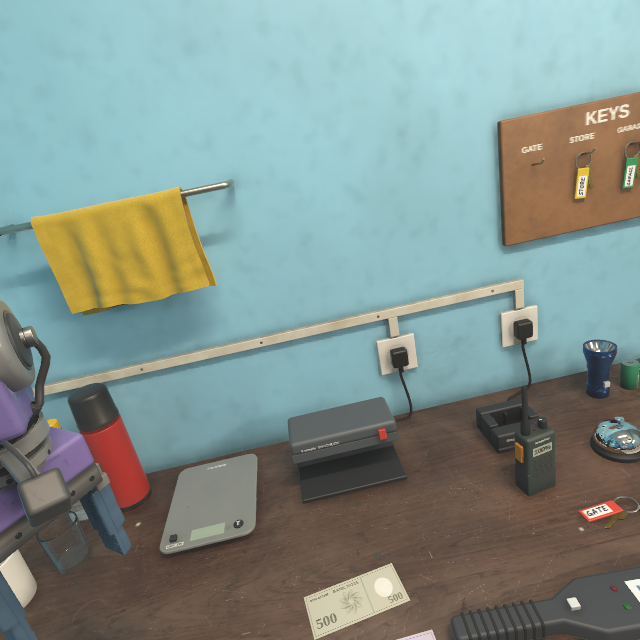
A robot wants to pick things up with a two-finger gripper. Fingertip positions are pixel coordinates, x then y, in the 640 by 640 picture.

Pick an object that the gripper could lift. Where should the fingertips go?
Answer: [[518, 395], [540, 408]]

